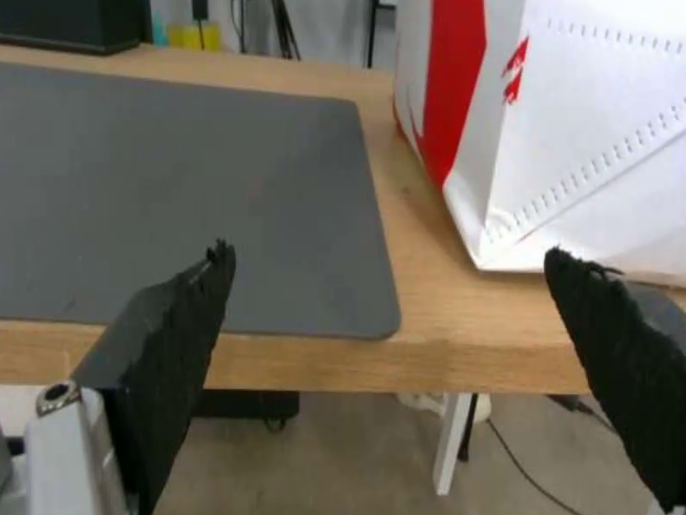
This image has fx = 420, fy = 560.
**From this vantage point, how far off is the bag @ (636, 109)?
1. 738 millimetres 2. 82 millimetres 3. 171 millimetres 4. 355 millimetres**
3

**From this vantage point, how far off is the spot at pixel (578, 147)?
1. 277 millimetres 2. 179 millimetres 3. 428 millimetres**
2

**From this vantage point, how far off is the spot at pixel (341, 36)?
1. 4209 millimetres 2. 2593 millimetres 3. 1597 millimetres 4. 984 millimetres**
2

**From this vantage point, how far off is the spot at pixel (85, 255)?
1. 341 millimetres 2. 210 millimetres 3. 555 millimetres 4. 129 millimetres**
2

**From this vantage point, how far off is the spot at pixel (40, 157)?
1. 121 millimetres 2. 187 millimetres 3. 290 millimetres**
3

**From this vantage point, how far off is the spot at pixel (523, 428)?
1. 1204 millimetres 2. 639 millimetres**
1

